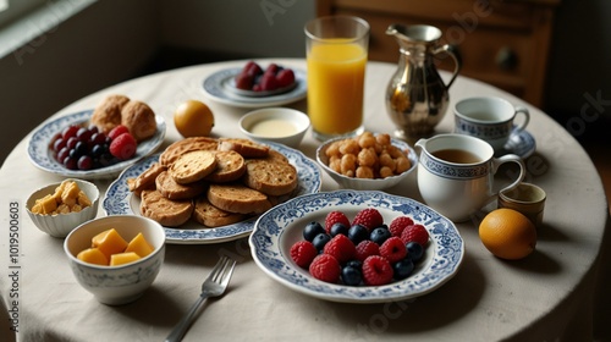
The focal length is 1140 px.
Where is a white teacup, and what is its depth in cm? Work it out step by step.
Position in the image: (460, 174)
Opposite edges: (418, 174), (523, 174)
Apparent size = 523 - 418 = 105 px
Physical size ≈ 11.4 cm
Depth = focal length * physical size / apparent size = 1140 * 11.4 / 105 = 123.8 cm
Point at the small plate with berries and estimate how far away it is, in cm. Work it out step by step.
Position in the image: (357, 247)
Opposite edges: (249, 240), (462, 252)
Apparent size = sqrt((462 - 249)^2 + (252 - 240)^2) = 213 px
Physical size ≈ 21.6 cm
Depth = focal length * physical size / apparent size = 1140 * 21.6 / 213 = 115.6 cm
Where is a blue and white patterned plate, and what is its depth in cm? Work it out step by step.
Position in the image: (194, 229)
Opposite edges: (106, 214), (319, 185)
Apparent size = sqrt((319 - 106)^2 + (214 - 185)^2) = 215 px
Physical size ≈ 23.5 cm
Depth = focal length * physical size / apparent size = 1140 * 23.5 / 215 = 124.6 cm
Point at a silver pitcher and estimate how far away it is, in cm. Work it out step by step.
Position in the image: (418, 81)
Opposite edges: (414, 139), (422, 25)
Apparent size = sqrt((422 - 414)^2 + (139 - 25)^2) = 114 px
Physical size ≈ 14.3 cm
Depth = focal length * physical size / apparent size = 1140 * 14.3 / 114 = 143.0 cm
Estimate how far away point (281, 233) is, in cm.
118.5
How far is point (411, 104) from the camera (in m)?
1.409
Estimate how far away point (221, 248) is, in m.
1.199
